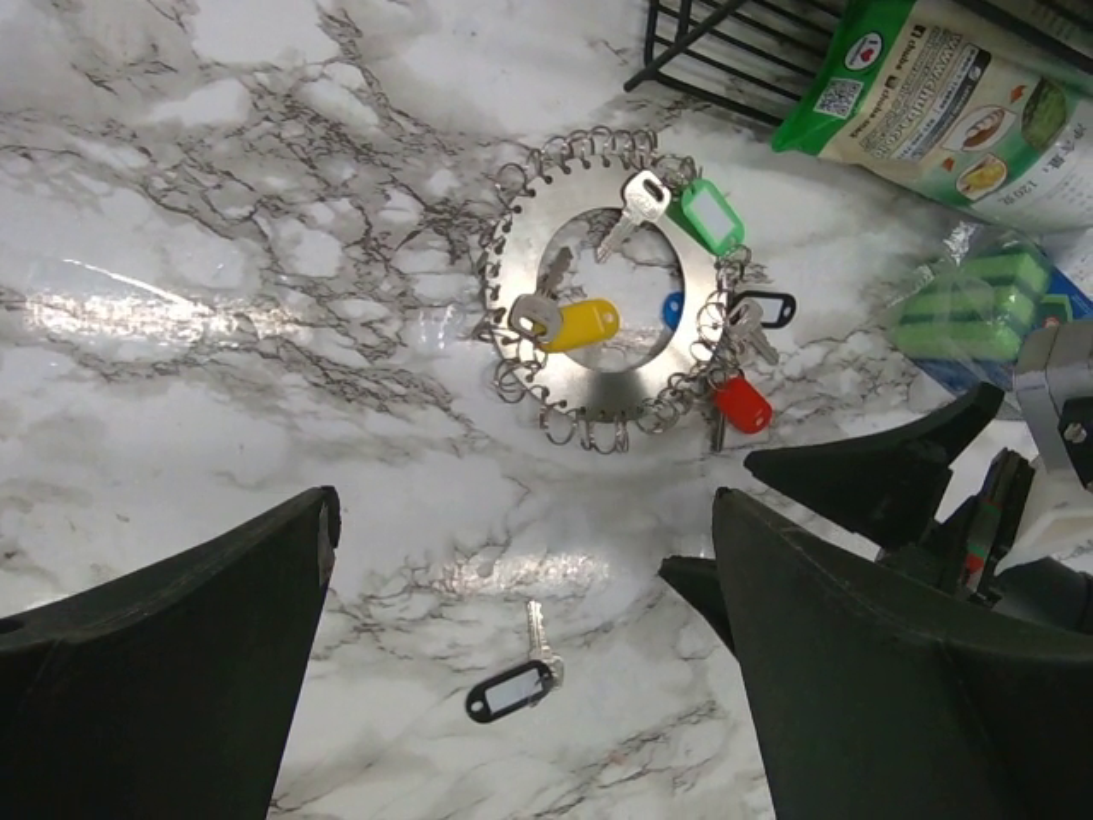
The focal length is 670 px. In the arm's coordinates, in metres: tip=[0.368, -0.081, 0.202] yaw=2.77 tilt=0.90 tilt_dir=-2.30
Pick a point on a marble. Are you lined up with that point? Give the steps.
Marble: pixel (410, 581)
Going straight down, the gripper lands at: (383, 440)
Offset right in the image ~ 0.013 m
Offset up in the image ~ -0.071 m
Image right, in the arm's axes = (cos(yaw), sin(yaw)) = (cos(2.77), sin(2.77)) = (-0.932, 0.363)
Image up, in the arm's axes = (-sin(yaw), cos(yaw)) = (-0.363, -0.932)
Move = offset right * image right + offset up * image up = 0.013 * (-0.932, 0.363) + (-0.071) * (-0.363, -0.932) = (0.014, 0.071) m
Target = tip + move = (0.368, -0.081) + (0.014, 0.071) = (0.382, -0.010) m
Distance to move = sqrt(0.014**2 + 0.071**2) = 0.072 m
Lined up (within 0.02 m)? 0.072 >= 0.02, so no
